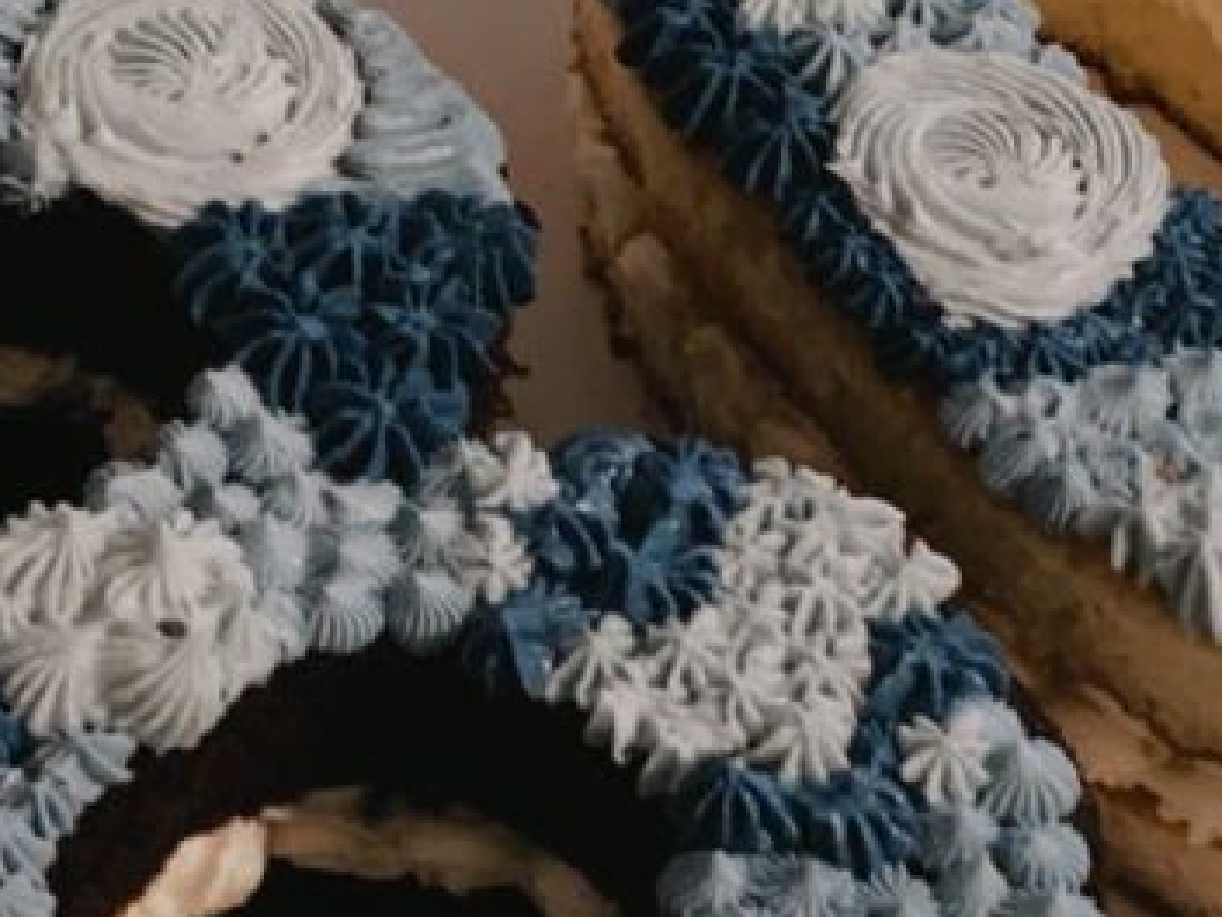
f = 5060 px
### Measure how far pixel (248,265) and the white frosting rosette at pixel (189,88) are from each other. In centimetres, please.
approx 3.5 cm

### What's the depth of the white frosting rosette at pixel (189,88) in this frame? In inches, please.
The camera is 30.1 in from the white frosting rosette at pixel (189,88).

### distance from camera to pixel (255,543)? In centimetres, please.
I'd estimate 72.0 cm.

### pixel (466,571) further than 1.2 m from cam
no

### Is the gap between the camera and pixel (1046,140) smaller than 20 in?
no

